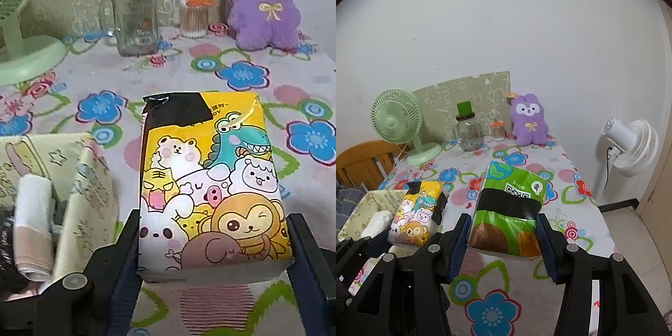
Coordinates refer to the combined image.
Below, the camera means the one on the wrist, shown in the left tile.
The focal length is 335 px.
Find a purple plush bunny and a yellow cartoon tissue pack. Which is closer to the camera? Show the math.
Purple plush bunny: at (262, 5), depth ≈ 55.7 cm
Yellow cartoon tissue pack: at (211, 182), depth ≈ 11.1 cm
Comparison: 11.1 < 55.7
Closer to the camera: yellow cartoon tissue pack
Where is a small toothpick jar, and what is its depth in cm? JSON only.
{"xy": [194, 19], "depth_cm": 60.6}
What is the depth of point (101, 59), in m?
0.558
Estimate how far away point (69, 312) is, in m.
0.064
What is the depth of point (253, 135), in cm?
12.1
